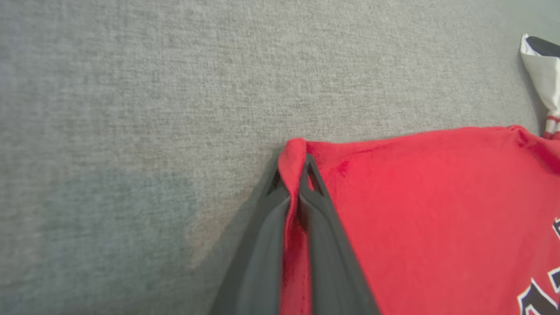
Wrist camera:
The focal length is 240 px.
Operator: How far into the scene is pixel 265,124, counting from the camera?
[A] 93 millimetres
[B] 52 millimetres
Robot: A
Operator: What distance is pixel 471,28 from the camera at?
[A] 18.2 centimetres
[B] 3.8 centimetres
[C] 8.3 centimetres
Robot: A
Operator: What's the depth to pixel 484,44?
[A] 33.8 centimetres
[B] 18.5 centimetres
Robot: B
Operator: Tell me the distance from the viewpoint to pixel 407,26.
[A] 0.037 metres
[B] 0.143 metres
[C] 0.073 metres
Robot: B
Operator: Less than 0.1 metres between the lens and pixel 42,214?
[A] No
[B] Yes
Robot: B
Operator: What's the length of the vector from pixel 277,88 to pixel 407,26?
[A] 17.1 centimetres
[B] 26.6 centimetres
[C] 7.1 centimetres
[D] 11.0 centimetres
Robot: D
